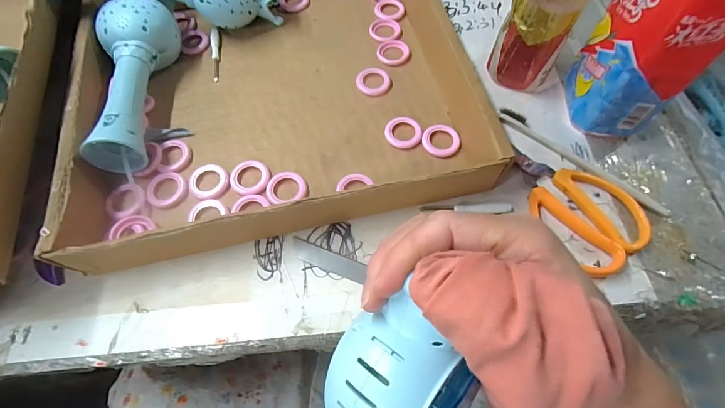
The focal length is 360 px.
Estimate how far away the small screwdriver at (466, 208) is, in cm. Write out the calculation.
Edges: (419, 208), (513, 208)
Actual size across the line of sight ≈ 8.8 cm
Size in the image = 513 - 419 = 94 px
Depth = focal length * actual size / size in the image = 360 * 8.8 / 94 = 33.7 cm
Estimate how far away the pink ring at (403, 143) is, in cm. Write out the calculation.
Edges: (383, 133), (422, 133)
Actual size across the line of sight ≈ 4.0 cm
Size in the image = 422 - 383 = 39 px
Depth = focal length * actual size / size in the image = 360 * 4.0 / 39 = 36.9 cm
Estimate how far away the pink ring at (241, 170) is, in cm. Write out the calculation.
Edges: (229, 177), (270, 177)
Actual size across the line of sight ≈ 3.9 cm
Size in the image = 270 - 229 = 41 px
Depth = focal length * actual size / size in the image = 360 * 3.9 / 41 = 34.2 cm
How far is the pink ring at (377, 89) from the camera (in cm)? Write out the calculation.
Edges: (355, 82), (391, 82)
Actual size across the line of sight ≈ 4.0 cm
Size in the image = 391 - 355 = 36 px
Depth = focal length * actual size / size in the image = 360 * 4.0 / 36 = 40.0 cm
